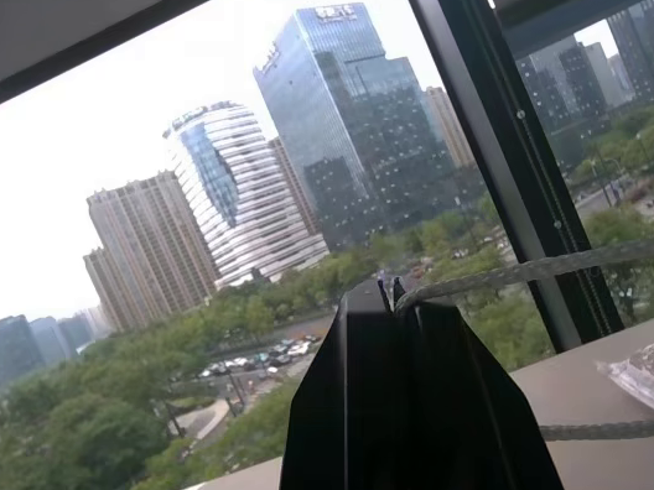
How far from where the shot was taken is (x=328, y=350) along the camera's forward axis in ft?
0.232

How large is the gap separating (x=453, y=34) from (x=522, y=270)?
90.1cm

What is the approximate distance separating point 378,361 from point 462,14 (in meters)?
0.946

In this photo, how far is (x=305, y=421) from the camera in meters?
0.063

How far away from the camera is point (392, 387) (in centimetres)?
6.5

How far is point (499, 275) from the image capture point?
0.301 ft

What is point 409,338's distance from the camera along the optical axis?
7.2cm

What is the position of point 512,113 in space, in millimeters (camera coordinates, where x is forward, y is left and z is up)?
(889, -339, 242)

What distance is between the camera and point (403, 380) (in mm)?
68

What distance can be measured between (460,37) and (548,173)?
0.973 ft

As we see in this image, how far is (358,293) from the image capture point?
84 millimetres

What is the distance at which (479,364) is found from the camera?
6.5cm

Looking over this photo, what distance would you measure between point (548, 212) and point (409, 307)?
916 mm

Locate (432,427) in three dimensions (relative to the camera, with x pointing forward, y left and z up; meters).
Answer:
(0.063, -0.014, -0.024)

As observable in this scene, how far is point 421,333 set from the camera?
7.1 centimetres

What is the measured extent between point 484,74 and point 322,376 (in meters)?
0.933

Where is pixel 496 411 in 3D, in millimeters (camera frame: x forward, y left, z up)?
(61, -22, -21)
